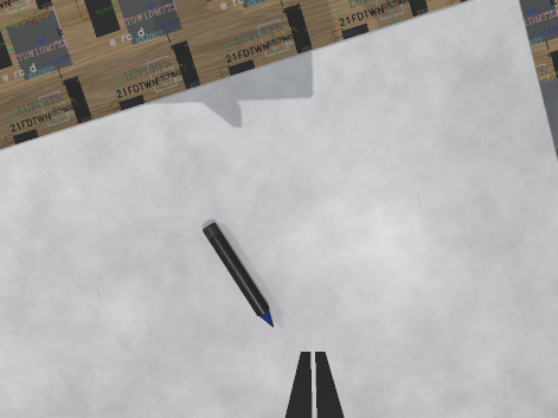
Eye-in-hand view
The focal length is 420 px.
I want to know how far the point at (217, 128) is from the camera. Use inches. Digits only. 14.0
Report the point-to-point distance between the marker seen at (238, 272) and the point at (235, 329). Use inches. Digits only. 2.3
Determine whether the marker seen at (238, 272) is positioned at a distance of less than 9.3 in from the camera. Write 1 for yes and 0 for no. 0
